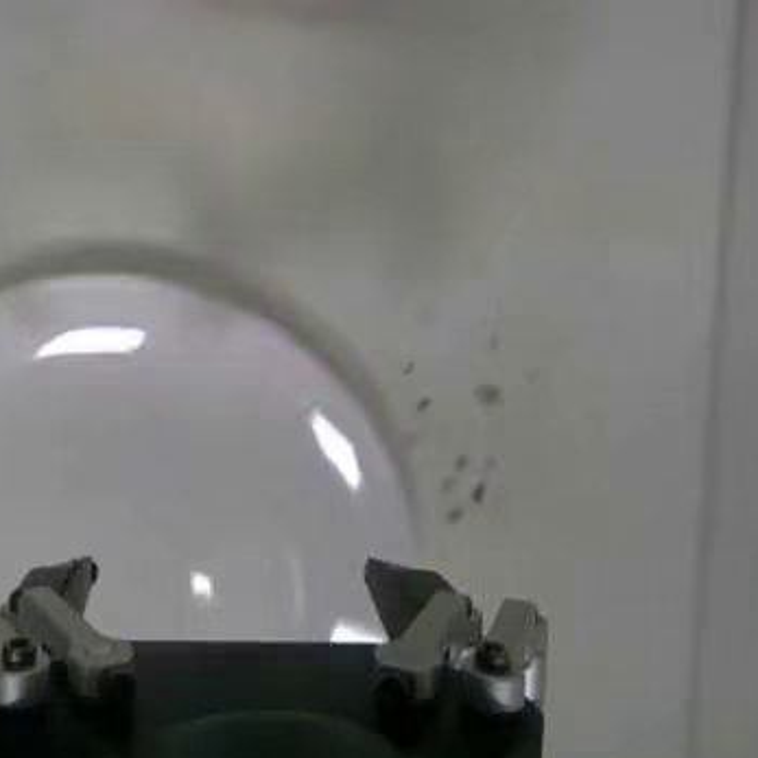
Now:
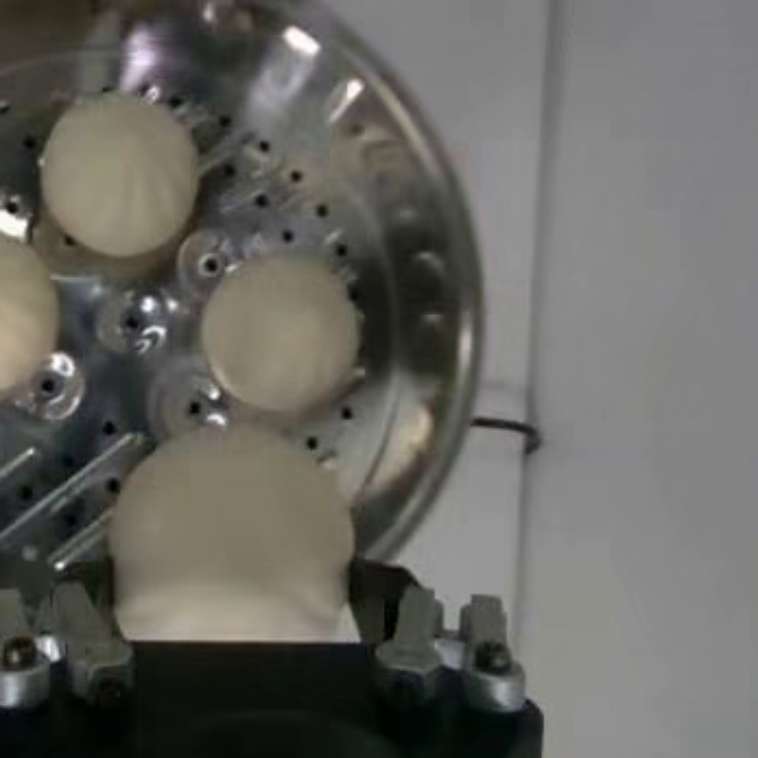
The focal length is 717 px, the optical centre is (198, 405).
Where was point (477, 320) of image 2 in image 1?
out of view
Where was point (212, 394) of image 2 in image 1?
out of view
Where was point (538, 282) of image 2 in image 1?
out of view
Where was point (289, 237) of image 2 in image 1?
out of view
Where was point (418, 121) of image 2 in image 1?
out of view
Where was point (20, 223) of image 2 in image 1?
out of view
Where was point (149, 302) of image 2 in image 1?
out of view
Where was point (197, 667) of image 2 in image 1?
on the gripper
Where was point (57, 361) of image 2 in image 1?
out of view
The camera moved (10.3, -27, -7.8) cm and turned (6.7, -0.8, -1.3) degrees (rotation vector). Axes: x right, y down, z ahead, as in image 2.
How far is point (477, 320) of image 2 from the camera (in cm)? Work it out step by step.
Same point in image 1: out of view, so can't triangulate
Depth ≈ 30.6 cm
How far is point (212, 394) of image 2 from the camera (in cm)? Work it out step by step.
Same point in image 1: out of view, so can't triangulate
Depth ≈ 35.8 cm
